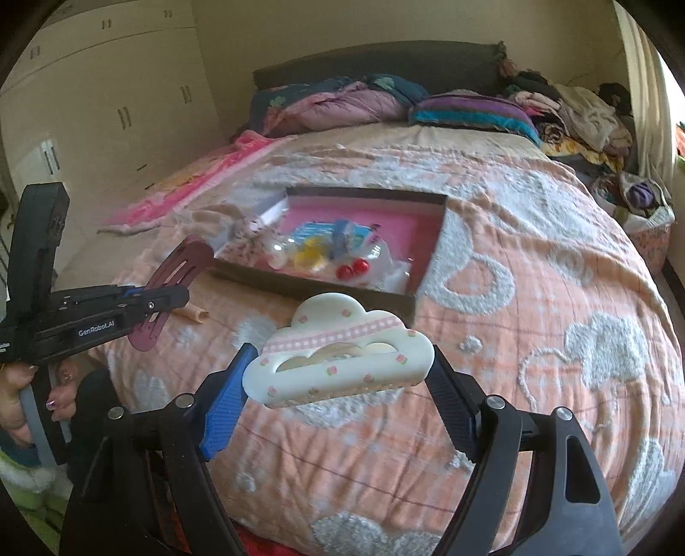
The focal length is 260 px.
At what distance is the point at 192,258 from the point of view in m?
0.197

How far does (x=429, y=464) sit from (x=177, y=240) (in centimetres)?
59.3

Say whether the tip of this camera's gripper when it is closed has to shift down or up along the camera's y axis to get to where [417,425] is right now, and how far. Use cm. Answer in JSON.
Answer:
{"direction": "down", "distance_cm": 7.4}

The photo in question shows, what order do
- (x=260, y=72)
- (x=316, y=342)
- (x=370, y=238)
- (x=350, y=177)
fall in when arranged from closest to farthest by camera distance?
(x=316, y=342) < (x=370, y=238) < (x=350, y=177) < (x=260, y=72)

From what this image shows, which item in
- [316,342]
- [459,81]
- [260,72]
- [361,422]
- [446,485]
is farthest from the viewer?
[260,72]

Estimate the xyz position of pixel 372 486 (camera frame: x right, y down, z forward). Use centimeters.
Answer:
(2.3, 14.9, 14.7)

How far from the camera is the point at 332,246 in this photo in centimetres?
32.1

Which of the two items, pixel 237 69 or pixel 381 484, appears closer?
pixel 381 484

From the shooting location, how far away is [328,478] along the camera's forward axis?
0.513ft

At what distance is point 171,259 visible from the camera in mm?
183

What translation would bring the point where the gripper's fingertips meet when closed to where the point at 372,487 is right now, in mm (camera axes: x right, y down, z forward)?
(22, 114, 17)

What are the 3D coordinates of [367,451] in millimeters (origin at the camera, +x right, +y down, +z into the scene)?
(20, 128, 167)

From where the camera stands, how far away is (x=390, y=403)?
192 millimetres

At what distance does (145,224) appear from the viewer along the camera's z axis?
2.089ft

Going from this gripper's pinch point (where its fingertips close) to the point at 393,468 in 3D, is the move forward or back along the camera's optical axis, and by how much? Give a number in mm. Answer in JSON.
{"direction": "forward", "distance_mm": 24}

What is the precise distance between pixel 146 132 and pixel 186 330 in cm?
252.1

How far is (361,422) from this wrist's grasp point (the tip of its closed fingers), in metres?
0.094

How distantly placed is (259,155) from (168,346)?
969 mm

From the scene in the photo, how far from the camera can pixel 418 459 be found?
0.154 metres

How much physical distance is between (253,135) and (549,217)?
1399 mm

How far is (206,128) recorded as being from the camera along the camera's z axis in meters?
2.268

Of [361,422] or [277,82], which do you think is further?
[277,82]

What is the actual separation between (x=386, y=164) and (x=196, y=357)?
0.583m

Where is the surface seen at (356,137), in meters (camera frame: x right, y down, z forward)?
(0.067, -0.596, 0.976)

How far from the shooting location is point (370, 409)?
0.628 feet

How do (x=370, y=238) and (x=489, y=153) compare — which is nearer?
(x=370, y=238)

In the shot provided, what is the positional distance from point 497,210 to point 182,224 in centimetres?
66.2
